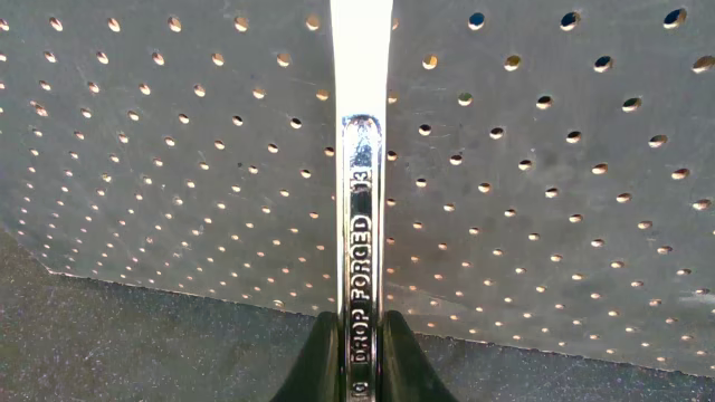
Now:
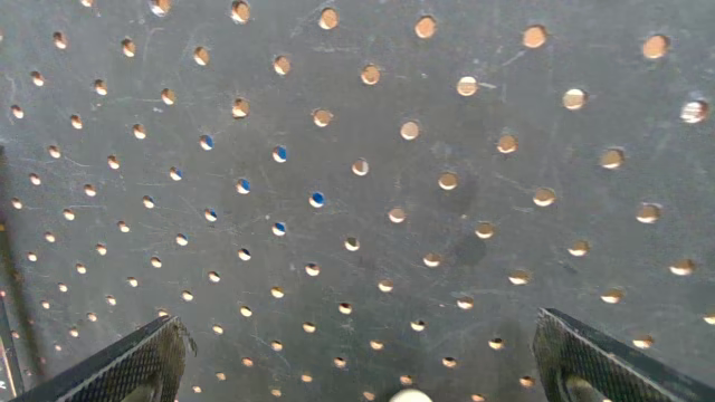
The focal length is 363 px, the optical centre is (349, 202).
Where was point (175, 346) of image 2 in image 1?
on the gripper
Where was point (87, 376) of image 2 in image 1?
on the gripper
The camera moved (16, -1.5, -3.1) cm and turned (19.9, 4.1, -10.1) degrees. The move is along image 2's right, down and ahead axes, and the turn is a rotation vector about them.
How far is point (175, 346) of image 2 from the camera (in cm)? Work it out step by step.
Same point in image 1: it moves with the camera, so can't triangulate
Depth ≈ 9.6 cm
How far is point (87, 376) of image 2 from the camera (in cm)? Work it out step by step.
Same point in image 1: it moves with the camera, so can't triangulate
Depth ≈ 6.8 cm
